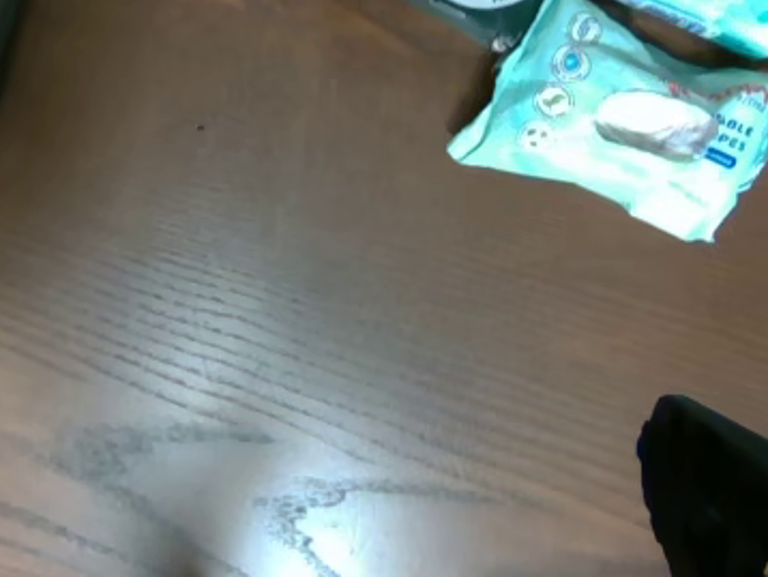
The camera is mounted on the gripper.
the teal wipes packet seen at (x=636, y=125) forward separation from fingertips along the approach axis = 18 cm
